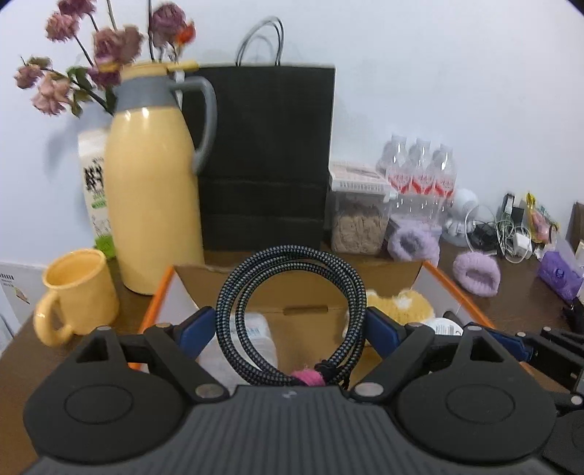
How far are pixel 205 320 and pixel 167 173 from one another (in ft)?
0.778

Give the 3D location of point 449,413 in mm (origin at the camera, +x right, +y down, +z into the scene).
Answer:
(36, 38, 45)

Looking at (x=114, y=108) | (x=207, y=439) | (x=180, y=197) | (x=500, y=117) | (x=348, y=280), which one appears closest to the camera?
(x=207, y=439)

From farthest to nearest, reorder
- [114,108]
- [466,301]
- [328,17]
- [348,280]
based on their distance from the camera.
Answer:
[328,17], [114,108], [466,301], [348,280]

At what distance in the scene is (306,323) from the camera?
1.055 feet

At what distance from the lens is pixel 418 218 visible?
20.54 inches

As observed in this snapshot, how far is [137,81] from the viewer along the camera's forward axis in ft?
0.825

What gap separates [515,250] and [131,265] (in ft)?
2.718

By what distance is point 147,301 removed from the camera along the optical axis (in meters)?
0.335

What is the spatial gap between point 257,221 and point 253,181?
0.070 metres

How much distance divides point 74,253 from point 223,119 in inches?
12.22

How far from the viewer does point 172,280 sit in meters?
0.277

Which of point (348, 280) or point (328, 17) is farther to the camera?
point (328, 17)

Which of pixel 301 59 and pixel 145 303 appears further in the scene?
pixel 301 59

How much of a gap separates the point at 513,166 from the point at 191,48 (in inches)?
33.84

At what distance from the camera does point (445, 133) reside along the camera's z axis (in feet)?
1.716

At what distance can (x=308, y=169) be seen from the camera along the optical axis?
43.6 centimetres

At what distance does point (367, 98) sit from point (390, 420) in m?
0.573

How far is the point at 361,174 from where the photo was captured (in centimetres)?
44.4

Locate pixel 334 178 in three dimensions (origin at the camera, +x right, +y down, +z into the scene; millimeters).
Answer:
(67, -100, 405)

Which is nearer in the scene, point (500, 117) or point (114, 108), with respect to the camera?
point (114, 108)

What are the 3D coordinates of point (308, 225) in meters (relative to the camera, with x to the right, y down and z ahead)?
(0.032, -0.032, 0.475)

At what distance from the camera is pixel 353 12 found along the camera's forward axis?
39.9 cm
